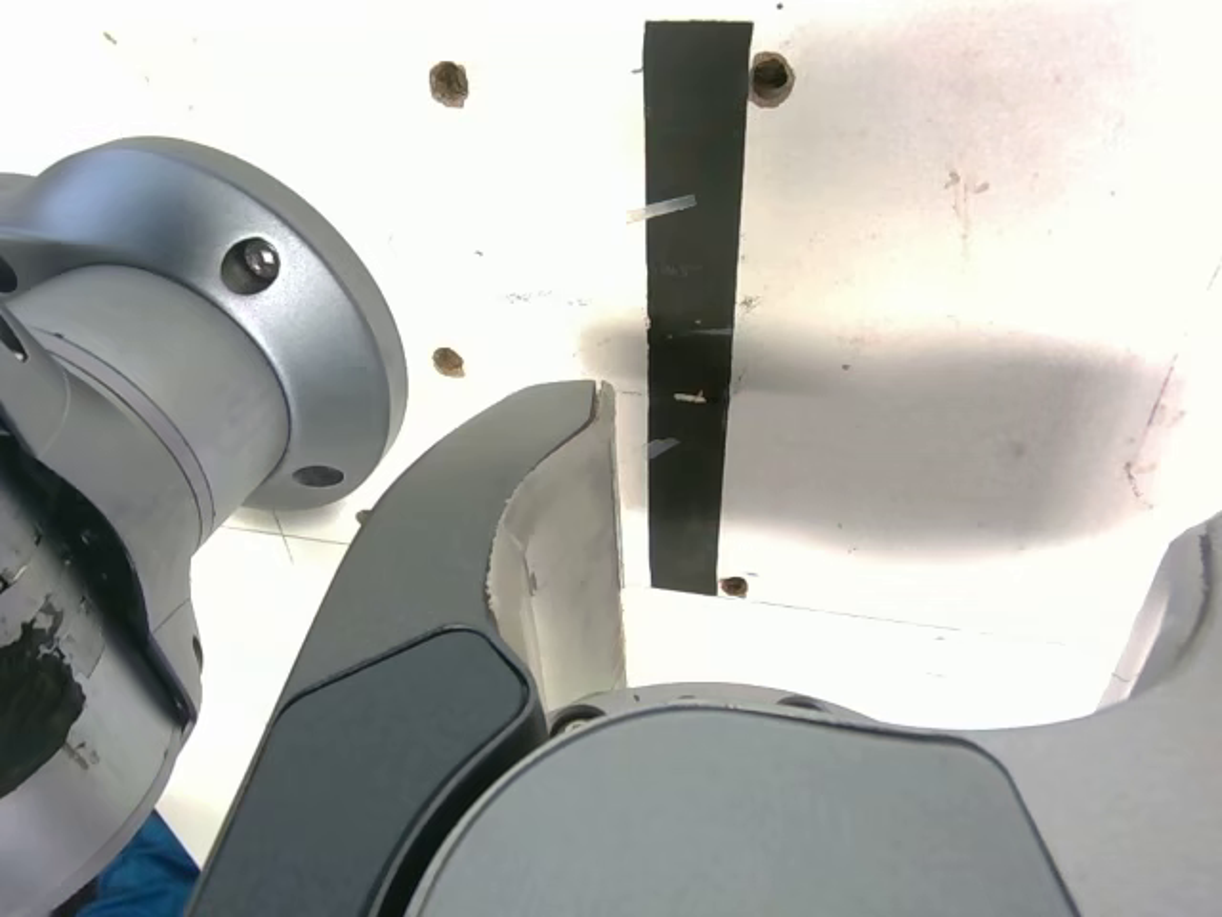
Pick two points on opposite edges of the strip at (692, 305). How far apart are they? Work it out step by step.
Physical size ≈ 2.0 cm
Edge pixels: (647, 303), (733, 308)
Size in the image = √((733 − 647)² + (308 − 303)²) = 86 px
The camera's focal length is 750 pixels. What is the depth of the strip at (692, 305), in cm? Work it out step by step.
Distance = focal length × physical size / size in the image = 750 × 2.0 / 86 = 17.4 cm
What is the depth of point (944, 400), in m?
0.171
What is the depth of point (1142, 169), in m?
0.136
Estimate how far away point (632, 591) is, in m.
0.231
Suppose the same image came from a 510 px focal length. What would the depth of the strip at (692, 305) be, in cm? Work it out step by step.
Distance = focal length × physical size / size in the image = 510 × 2.0 / 86 = 11.9 cm
